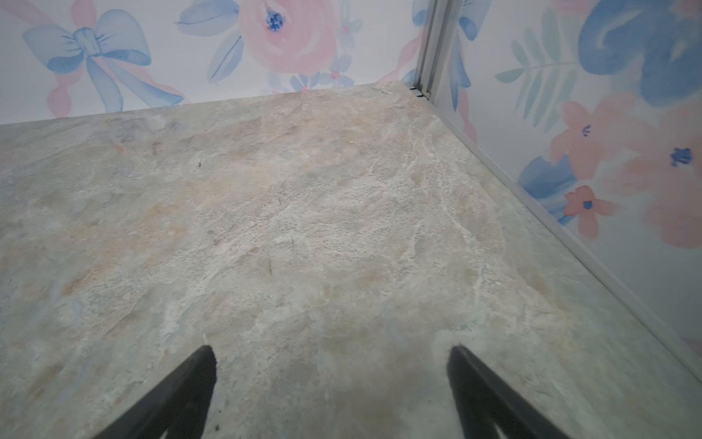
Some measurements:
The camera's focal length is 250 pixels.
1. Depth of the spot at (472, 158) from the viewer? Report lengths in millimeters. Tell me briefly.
The spot at (472, 158) sits 274 millimeters from the camera.
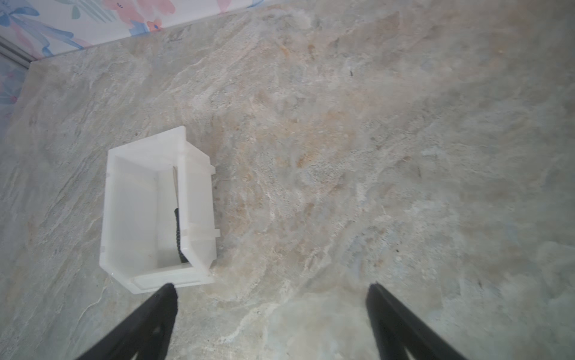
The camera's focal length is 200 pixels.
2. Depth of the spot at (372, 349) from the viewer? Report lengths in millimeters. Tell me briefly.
The spot at (372, 349) sits 218 millimeters from the camera.
